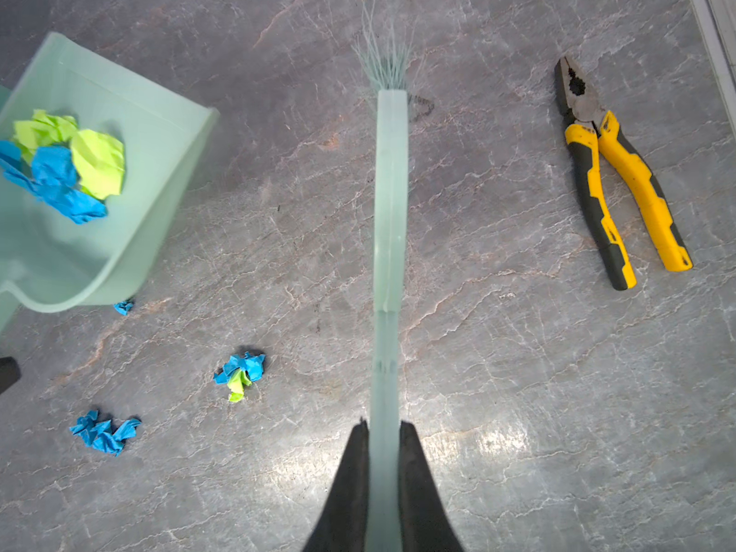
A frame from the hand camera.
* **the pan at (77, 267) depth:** 20 cm
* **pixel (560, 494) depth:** 24 cm
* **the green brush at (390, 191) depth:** 9 cm
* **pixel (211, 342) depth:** 31 cm
